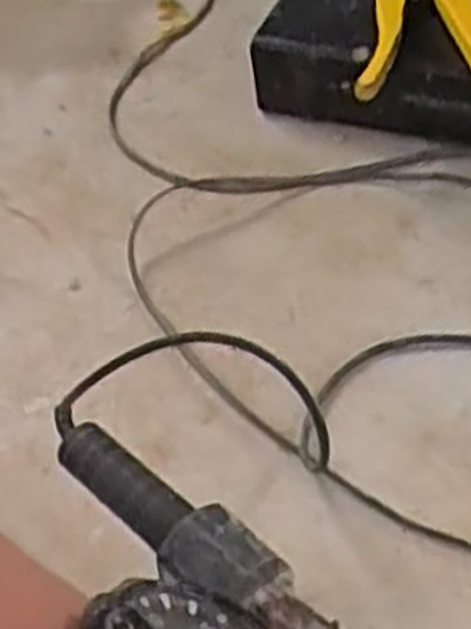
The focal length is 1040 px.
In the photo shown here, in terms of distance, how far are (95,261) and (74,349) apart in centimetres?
11.5

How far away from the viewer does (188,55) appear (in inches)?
47.19

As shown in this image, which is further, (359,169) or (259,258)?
(359,169)

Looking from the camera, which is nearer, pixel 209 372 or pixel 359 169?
pixel 209 372

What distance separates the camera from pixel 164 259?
3.074 ft

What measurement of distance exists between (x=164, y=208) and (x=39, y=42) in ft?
1.009

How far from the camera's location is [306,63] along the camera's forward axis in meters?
1.045

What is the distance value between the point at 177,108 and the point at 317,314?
0.370m

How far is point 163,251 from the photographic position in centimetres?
95.0

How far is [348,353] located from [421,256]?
0.134m

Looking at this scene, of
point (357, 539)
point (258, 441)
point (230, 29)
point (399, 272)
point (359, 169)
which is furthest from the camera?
point (230, 29)

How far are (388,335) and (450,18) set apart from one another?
327 millimetres

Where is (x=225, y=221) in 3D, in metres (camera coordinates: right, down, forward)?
(-0.008, -0.084, 0.965)

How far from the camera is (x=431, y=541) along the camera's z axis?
2.260 feet

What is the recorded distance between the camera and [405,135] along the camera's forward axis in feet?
3.298

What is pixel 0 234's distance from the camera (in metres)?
0.993

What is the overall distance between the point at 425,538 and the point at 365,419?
0.121 meters

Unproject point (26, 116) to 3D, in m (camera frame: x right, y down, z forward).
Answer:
(-0.220, -0.207, 1.141)

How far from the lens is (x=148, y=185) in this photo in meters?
1.005

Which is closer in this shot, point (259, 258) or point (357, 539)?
point (357, 539)

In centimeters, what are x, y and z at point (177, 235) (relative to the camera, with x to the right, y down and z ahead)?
(-5.2, -7.1, 96.2)

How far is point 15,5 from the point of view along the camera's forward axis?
1.284 m

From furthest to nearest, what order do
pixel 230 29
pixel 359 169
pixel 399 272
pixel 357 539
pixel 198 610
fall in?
pixel 230 29 > pixel 359 169 > pixel 399 272 > pixel 357 539 > pixel 198 610
